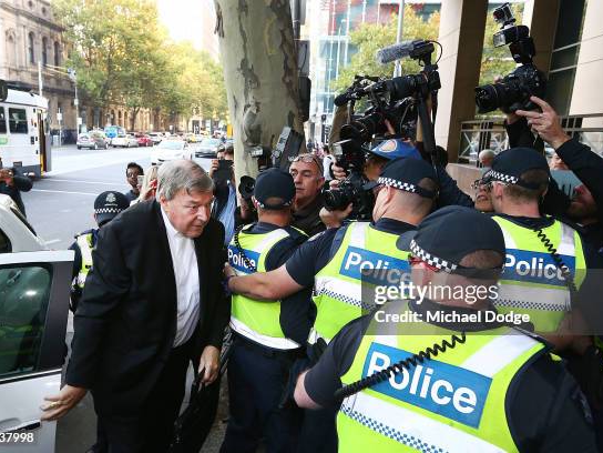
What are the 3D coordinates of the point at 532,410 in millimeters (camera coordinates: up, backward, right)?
(-407, -971, 513)

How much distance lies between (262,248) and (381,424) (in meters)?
1.28

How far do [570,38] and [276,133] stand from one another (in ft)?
26.6

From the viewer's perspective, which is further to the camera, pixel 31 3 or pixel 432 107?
pixel 31 3

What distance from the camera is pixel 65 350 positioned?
89.3 inches

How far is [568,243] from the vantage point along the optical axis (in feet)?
5.95

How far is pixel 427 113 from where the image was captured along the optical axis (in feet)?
8.74

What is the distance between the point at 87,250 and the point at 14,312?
0.76 m

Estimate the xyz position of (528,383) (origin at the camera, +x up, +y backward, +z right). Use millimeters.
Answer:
(-352, -983, 509)

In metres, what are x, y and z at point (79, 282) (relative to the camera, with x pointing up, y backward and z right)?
(-0.40, -3.08, -1.57)

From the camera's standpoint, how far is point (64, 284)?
240cm

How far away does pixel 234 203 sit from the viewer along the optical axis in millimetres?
4393

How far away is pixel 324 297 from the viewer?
6.44ft

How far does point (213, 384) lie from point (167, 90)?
48273mm

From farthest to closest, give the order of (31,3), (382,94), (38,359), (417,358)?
(31,3) > (382,94) > (38,359) > (417,358)

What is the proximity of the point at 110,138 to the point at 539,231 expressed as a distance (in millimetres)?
43071

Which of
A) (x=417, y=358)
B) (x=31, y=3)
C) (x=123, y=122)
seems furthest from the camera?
(x=123, y=122)

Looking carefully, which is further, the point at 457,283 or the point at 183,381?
the point at 183,381

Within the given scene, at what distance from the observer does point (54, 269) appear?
2.43m

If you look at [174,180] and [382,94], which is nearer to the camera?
[174,180]

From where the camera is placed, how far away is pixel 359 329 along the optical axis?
127 cm

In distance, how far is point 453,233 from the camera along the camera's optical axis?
1.11 m

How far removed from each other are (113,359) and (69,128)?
1922 inches
